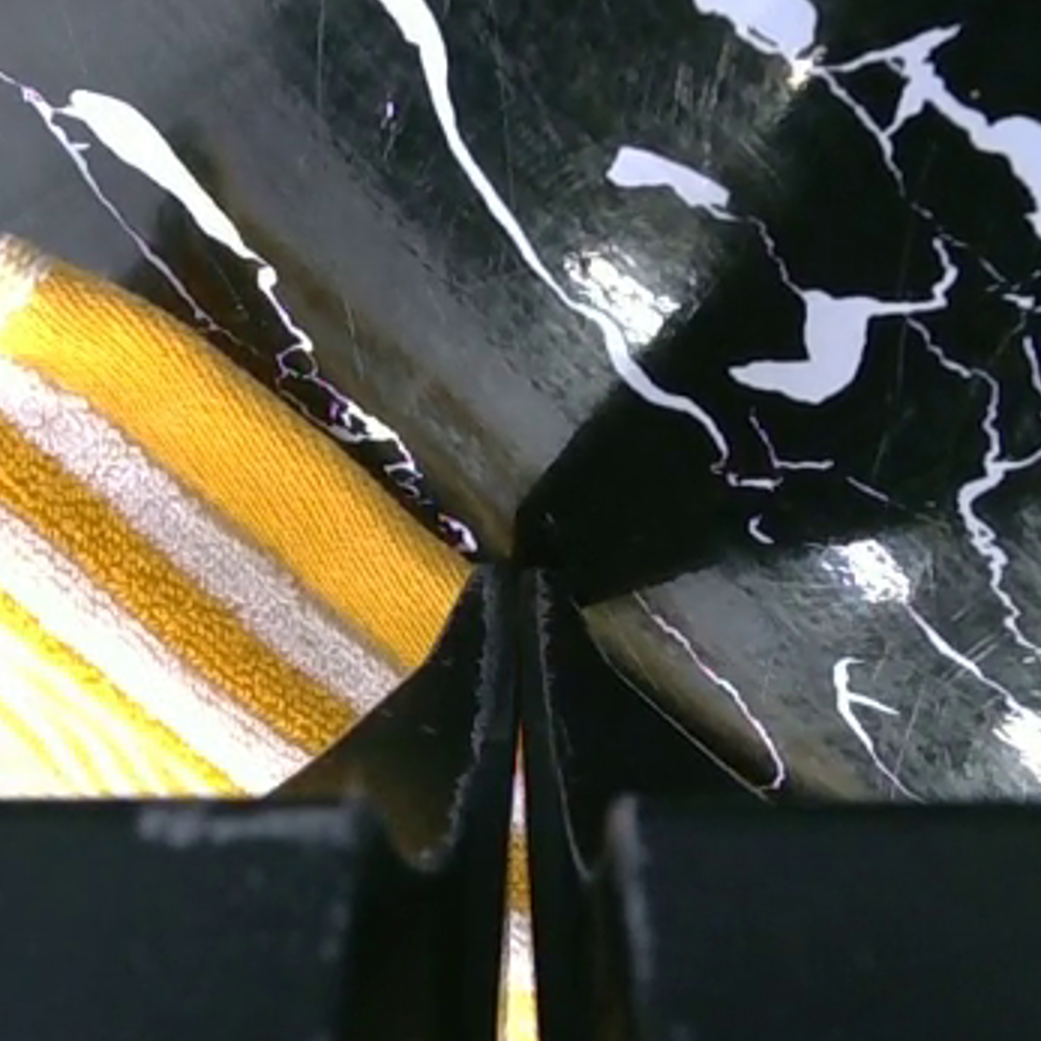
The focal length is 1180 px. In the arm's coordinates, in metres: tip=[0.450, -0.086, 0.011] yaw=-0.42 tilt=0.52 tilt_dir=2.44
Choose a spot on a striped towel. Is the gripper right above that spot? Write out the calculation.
Striped towel: pixel (148, 592)
Going straight down, the gripper lands at: (527, 577)
Offset right in the picture ~ -0.036 m
Offset up in the picture ~ 0.006 m
Picture right, in the arm's axes = (cos(yaw), sin(yaw)) = (cos(-0.42), sin(-0.42)) = (0.913, -0.408)
Picture up, in the arm's axes = (-sin(yaw), cos(yaw)) = (0.408, 0.913)
Move = offset right * picture right + offset up * picture up = -0.036 * (0.913, -0.408) + 0.006 * (0.408, 0.913) = (-0.030, 0.020) m
Goal = tip + move = (0.450, -0.086) + (-0.030, 0.020) = (0.420, -0.066) m
Length of the move = sqrt((-0.030)**2 + 0.020**2) = 0.036 m
Lined up (within 0.02 m)? 0.036 >= 0.02, so no
